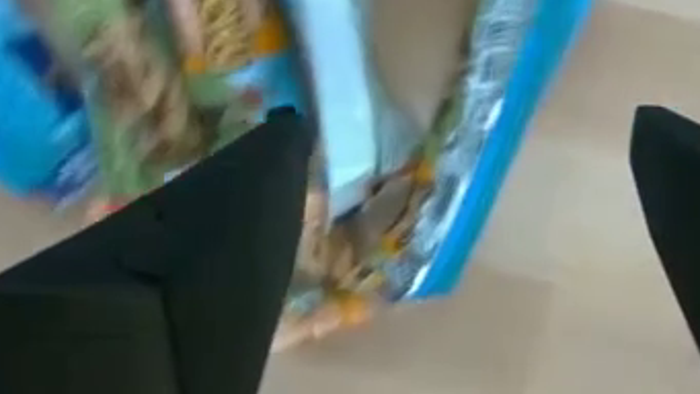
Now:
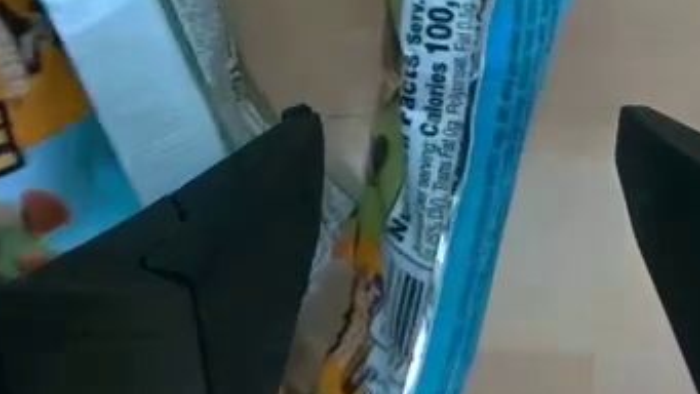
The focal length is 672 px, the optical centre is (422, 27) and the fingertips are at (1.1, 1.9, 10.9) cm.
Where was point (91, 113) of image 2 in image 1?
[297, 47]
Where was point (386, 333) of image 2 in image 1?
[430, 212]
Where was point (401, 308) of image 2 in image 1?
[443, 195]
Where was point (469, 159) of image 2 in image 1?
[500, 111]
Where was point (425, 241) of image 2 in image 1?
[466, 156]
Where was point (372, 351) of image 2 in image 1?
[420, 221]
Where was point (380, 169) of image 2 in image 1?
[443, 117]
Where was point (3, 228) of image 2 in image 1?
[229, 101]
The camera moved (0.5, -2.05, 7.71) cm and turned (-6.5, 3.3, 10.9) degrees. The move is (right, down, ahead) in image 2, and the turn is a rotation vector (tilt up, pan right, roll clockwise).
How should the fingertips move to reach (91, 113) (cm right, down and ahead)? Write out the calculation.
In image 1: (297, 47)
Lens distortion: small
With the camera's turn undone = (297, 47) rotated by (6.5, -3.3, -10.9) degrees = (255, -2)
Shift in x = 255 - 91 = 164 px
Pixels from centre = 255 - 422 = -167 px
Depth = (focal length * move right - pixels from centre * move ahead) / shift = (672 * 0.5 - (-167) * 7.71) / 164 = (336 - (-1287.57)) / 164 = 1623.57 / 164 = 9.9 cm
Right of the camera = (x - centre x) * depth / focal length = (91 - 422) * 9.9 / 672 = -4.9 cm
Down from the camera = (y - centre y) * depth / focal length = (113 - 27) * 9.9 / 672 = 1.3 cm
From the fingertips = (right, down, depth) - fingertips = (-4.9, 1.3, 9.9) - (1.1, 1.9, 10.9) = (-6.0, -0.6, -1.0) cm
Between the fingers? no
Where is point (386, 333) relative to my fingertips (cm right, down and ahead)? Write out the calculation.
In image 1: (430, 212)
Lens distortion: small
With the camera's turn undone = (430, 212) rotated by (6.5, -3.3, -10.9) degrees = (419, 131)
Shift in y = 131 - 333 = -202 px
Pixels from centre = 131 - 27 = 104 px
Depth = (focal length * move down - pixels from centre * move ahead) / shift = (672 * (-2.05) - 104 * 7.71) / (-202) = (-1377.6 - 801.84) / (-202) = -2179.44 / (-202) = 10.8 cm
Right of the camera = (x - centre x) * depth / focal length = (386 - 422) * 10.8 / 672 = -0.6 cm
Down from the camera = (y - centre y) * depth / focal length = (333 - 27) * 10.8 / 672 = 4.9 cm
From the fingertips = (right, down, depth) - fingertips = (-0.6, 4.9, 10.8) - (1.1, 1.9, 10.9) = (-1.7, 3.0, -0.1) cm
Between the fingers? no
